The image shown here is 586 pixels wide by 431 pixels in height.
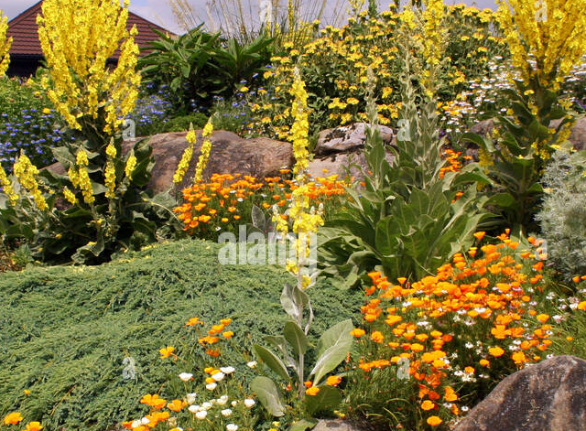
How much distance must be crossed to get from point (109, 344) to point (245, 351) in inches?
33.3

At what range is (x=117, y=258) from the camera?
647 centimetres

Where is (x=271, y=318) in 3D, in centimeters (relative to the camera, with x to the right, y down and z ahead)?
(-13, 64, 472)

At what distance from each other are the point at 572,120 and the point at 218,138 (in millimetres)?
5039

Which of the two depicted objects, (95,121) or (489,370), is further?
(95,121)

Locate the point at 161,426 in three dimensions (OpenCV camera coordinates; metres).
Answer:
(-0.67, 1.08, 3.79)

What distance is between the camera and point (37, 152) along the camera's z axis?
34.6 ft

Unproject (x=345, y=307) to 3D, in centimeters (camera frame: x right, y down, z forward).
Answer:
(35, 62, 513)

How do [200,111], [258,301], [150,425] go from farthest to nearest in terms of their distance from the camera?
[200,111] → [258,301] → [150,425]

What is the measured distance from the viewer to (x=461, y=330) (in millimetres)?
4334

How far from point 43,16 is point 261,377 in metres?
4.10

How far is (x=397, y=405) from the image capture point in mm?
4017

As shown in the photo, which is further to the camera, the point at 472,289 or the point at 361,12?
the point at 361,12

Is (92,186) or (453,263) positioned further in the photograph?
(92,186)

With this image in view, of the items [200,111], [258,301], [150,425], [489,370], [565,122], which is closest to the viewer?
[150,425]

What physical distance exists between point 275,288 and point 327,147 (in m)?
5.24

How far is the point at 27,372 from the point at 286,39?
10.2 metres

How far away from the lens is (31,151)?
10.7 metres

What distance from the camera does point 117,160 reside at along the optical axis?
269 inches

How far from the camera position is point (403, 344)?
13.4 ft

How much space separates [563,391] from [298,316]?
1377 mm

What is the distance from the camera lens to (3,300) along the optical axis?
218 inches

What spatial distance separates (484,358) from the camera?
4.26 meters
